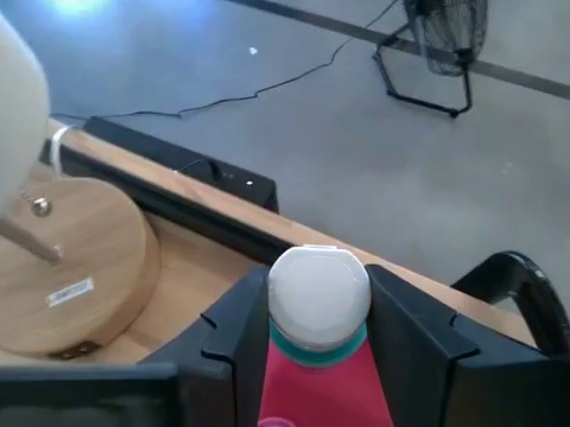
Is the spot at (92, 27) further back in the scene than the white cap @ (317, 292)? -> yep
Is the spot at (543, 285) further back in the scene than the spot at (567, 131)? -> nope
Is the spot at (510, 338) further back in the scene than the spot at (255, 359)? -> yep
